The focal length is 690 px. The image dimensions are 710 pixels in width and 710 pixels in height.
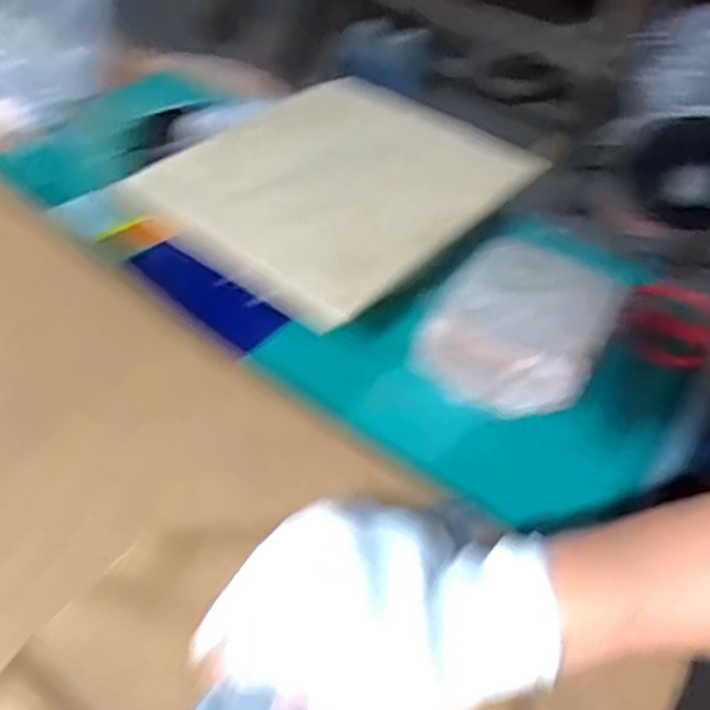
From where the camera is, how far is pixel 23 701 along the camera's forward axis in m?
0.318

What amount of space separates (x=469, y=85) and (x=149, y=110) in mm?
1624

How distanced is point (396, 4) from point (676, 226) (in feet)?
3.471

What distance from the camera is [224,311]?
1.809 ft

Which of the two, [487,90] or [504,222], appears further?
[487,90]

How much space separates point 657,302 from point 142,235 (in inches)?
17.32

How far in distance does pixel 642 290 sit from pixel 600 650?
387mm

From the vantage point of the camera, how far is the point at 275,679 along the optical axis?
0.301 meters

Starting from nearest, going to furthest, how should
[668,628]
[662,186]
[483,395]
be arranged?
1. [668,628]
2. [483,395]
3. [662,186]

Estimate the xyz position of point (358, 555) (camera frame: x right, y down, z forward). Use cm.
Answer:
(0.1, 9.5, 32.6)

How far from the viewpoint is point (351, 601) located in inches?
12.24

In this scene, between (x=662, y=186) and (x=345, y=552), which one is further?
(x=662, y=186)

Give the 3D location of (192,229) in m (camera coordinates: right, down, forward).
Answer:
(-0.125, -0.097, 0.528)

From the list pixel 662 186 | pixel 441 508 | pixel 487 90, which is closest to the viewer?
pixel 441 508

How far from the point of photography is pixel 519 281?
0.534m

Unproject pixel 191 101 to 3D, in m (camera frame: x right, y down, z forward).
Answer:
(-0.189, -0.292, 0.791)

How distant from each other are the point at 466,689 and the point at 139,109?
2.256 feet

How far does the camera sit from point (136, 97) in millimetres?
776

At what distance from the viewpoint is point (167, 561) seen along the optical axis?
380mm

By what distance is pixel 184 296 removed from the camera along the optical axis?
0.554m

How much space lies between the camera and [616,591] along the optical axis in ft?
1.045

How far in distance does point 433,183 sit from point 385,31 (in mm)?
1699

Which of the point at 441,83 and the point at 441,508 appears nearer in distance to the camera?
the point at 441,508
